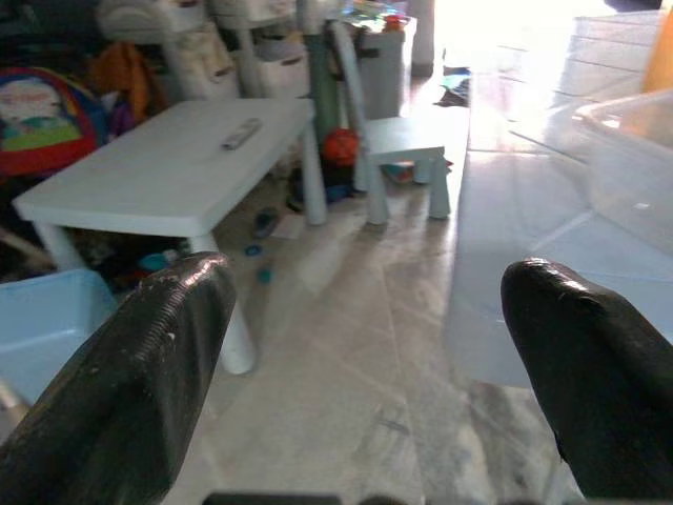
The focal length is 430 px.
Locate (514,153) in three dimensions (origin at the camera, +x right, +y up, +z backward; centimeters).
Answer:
(12.7, 7.3, -30.2)

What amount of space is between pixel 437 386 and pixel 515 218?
78.0 cm

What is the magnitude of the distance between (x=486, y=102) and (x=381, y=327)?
760 millimetres

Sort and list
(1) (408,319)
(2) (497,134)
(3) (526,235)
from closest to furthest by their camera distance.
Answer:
(3) (526,235) < (2) (497,134) < (1) (408,319)

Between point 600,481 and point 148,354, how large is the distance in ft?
0.24

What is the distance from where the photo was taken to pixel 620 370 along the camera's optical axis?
0.06m

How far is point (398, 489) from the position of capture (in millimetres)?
796

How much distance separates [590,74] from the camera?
1.494ft

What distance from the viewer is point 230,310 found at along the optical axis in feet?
0.33

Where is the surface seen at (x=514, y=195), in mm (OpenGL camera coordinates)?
(107, 36, -255)

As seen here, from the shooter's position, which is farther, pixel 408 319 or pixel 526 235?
pixel 408 319

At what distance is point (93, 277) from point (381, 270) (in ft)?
2.44

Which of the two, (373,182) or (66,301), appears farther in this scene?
(373,182)

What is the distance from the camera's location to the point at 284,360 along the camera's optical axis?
40.49 inches

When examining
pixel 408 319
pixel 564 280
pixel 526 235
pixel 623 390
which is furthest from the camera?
pixel 408 319

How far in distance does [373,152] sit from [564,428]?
125.7 cm

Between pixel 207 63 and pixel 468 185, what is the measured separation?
1.37 m

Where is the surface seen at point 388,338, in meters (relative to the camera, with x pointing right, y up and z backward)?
(0.123, -0.211, -1.050)

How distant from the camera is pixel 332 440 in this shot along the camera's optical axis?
87.2 centimetres

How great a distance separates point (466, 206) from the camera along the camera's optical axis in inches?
9.75

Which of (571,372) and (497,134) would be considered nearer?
(571,372)

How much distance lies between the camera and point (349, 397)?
3.082 ft

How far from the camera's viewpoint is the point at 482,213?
24.1 centimetres
